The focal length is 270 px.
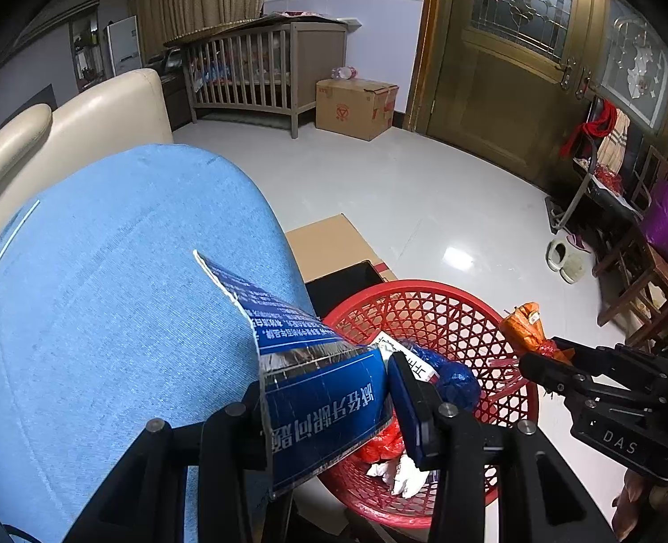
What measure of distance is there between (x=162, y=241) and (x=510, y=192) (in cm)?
193.0

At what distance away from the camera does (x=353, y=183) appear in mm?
1390

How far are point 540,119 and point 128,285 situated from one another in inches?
90.34

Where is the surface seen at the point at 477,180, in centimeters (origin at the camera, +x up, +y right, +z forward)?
(60.8, 93.3, 154.0)

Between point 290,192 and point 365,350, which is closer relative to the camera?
point 365,350

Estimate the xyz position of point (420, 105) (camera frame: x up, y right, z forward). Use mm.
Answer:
(1295, 658, 1761)

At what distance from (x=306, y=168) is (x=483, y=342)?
1.424 meters

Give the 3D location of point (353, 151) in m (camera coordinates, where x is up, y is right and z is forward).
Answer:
(0.778, 0.125, 1.642)

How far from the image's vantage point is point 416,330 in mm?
319

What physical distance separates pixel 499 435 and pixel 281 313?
0.085 m

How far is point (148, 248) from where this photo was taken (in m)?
0.235

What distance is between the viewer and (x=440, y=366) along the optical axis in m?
0.293

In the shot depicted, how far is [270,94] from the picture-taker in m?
1.580

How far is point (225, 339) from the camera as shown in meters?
0.181

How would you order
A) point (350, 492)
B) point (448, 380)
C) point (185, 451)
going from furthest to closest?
point (448, 380) → point (350, 492) → point (185, 451)

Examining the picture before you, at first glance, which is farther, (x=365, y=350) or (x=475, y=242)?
(x=475, y=242)

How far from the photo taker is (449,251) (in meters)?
1.107

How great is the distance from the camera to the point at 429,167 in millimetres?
1577

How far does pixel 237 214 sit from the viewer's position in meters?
0.266

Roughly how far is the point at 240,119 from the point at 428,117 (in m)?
1.545

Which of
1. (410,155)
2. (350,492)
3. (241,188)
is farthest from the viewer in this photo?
(410,155)

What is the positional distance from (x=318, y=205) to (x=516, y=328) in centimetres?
118.4

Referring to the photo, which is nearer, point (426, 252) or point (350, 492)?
point (350, 492)
